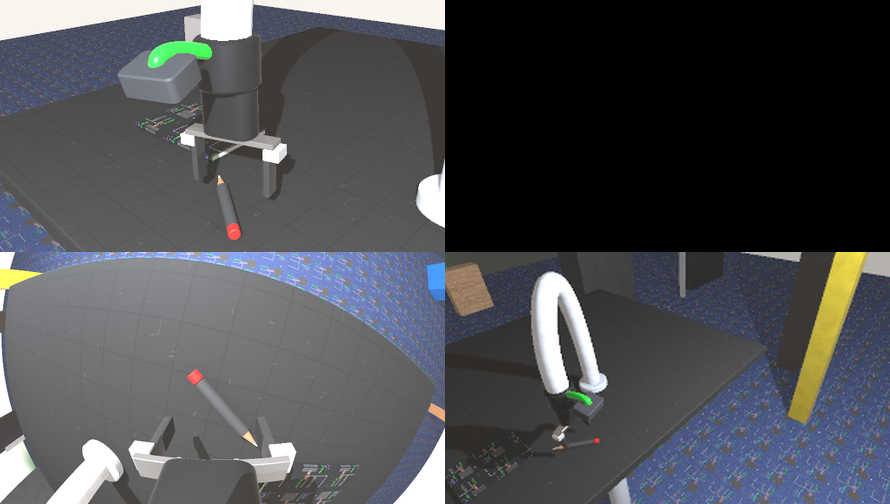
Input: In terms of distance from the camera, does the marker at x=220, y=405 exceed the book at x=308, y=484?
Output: No
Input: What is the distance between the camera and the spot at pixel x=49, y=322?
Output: I'd say 168 millimeters.
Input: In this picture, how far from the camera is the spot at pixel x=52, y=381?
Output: Maybe 198 millimeters.
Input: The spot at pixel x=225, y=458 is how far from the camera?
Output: The depth is 204 millimeters.
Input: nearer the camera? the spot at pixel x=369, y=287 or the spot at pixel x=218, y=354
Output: The spot at pixel x=218, y=354 is closer to the camera.
